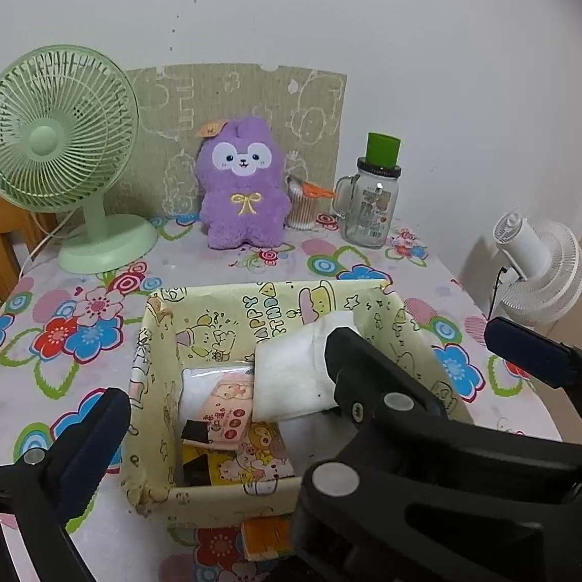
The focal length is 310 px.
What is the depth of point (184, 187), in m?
0.540
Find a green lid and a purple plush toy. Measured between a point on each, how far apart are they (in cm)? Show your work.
Green lid: pixel (383, 151), depth ≈ 39.7 cm
Purple plush toy: pixel (242, 185), depth ≈ 43.1 cm
Offset in the image plane ≈ 21.7 cm
Depth offset = 43.1 − 39.7 = 3.4 cm
Distance = √(offset in the image plane² + depth offset²) = √(21.7² + 3.4²) = 22.0 cm
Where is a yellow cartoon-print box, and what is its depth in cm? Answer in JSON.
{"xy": [158, 381], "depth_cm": 19.4}
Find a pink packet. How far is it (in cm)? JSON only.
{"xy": [229, 414], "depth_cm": 21.6}
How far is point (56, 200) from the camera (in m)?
0.318
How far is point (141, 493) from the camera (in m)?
0.114
